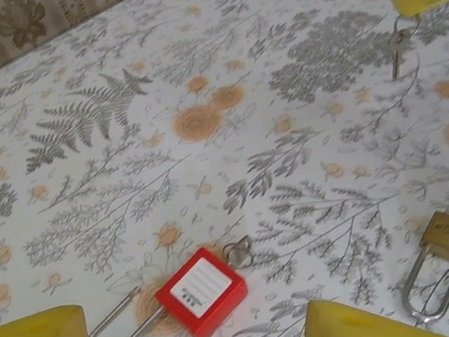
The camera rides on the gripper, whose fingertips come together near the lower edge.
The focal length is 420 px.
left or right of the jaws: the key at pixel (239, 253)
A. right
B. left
A
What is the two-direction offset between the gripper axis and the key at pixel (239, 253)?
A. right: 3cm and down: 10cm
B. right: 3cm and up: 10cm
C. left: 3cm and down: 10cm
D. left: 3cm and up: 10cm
A
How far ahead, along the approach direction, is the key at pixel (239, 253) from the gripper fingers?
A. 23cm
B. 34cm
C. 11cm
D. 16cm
D
